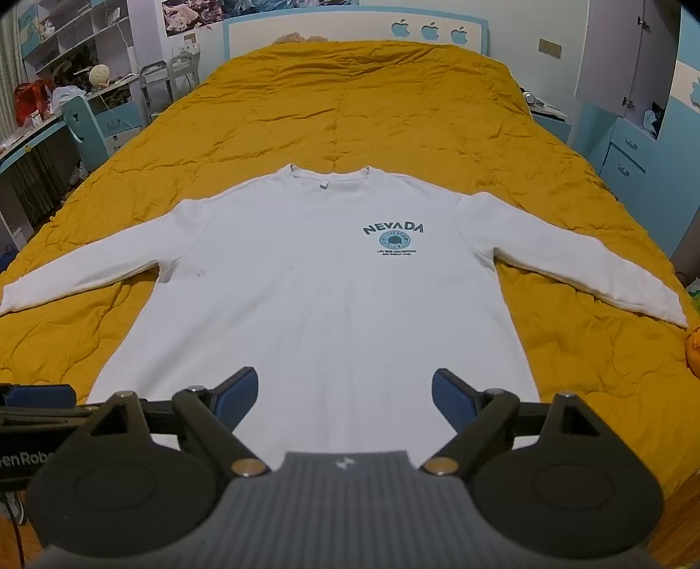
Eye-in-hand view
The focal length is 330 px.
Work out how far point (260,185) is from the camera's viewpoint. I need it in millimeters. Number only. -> 627
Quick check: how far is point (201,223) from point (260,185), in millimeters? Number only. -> 151
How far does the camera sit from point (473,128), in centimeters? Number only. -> 90.3
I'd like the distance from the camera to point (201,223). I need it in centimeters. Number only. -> 54.8
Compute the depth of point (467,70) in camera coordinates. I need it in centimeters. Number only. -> 135.8
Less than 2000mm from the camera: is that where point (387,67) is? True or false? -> True.
